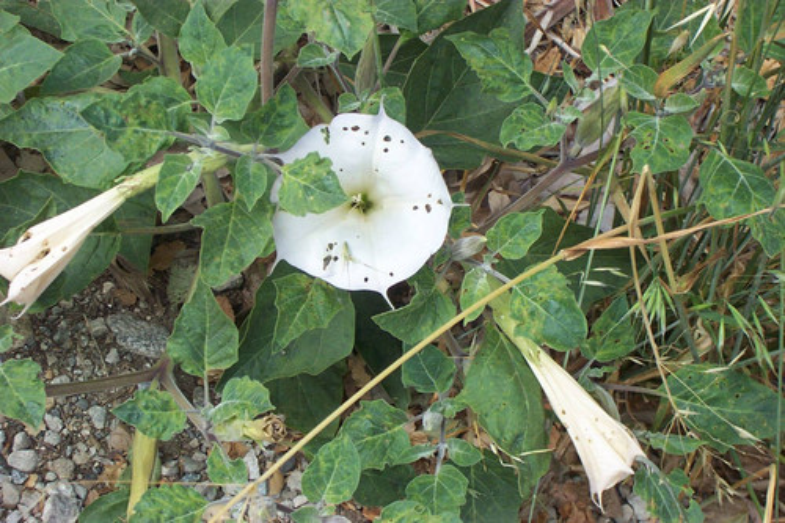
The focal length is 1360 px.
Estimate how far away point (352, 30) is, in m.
0.970
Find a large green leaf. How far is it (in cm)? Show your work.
Location: (507, 402)
Endpoints: (485, 335), (536, 481)
Size in pixels = sqrt((536 - 485)^2 + (481 - 335)^2) = 155 px
Physical size: about 12.4 cm
Distance = focal length * physical size / size in pixels = 1360 * 12.4 / 155 = 108.8 cm
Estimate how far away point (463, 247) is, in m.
1.061
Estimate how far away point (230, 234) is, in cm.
101.2
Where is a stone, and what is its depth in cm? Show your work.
Location: (138, 335)
Endpoints: (107, 319), (165, 347)
Size in pixels = sqrt((165 - 107)^2 + (347 - 319)^2) = 64 px
Physical size: about 6.0 cm
Distance = focal length * physical size / size in pixels = 1360 * 6.0 / 64 = 127.5 cm
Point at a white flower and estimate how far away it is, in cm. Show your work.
Location: (371, 209)
Endpoints: (338, 286), (397, 123)
Size in pixels = sqrt((397 - 338)^2 + (286 - 123)^2) = 173 px
Physical size: about 13.0 cm
Distance = focal length * physical size / size in pixels = 1360 * 13.0 / 173 = 102.2 cm
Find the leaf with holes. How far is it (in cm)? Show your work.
Location: (660, 142)
Endpoints: (625, 120), (688, 153)
Size in pixels = sqrt((688 - 625)^2 + (153 - 120)^2) = 71 px
Physical size: about 5.4 cm
Distance = focal length * physical size / size in pixels = 1360 * 5.4 / 71 = 103.4 cm
